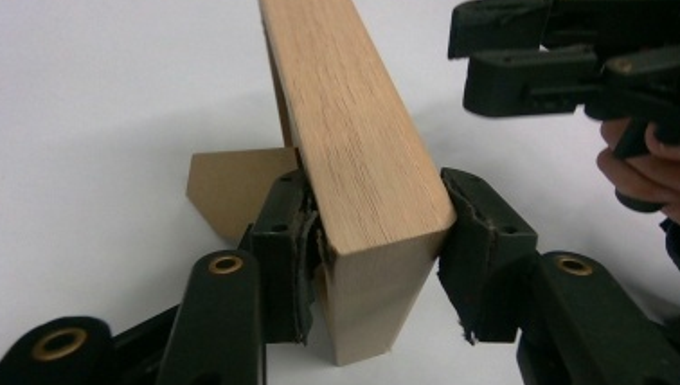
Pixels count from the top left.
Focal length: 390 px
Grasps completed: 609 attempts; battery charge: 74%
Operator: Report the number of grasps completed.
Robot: 609 grasp attempts have been completed.
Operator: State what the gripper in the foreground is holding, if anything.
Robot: It is holding a light wooden object between its two jaws.
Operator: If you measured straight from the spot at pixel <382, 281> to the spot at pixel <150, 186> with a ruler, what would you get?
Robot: 15.6cm
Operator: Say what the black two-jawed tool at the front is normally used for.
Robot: Grasping and holding objects
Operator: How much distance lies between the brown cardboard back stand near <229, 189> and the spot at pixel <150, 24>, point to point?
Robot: 16.4cm
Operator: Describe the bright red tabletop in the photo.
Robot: The surface in the photo is not bright red; it is plain white or pale grey.
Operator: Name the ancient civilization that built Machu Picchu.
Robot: The Inca
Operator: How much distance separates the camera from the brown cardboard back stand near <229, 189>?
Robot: 19.0cm
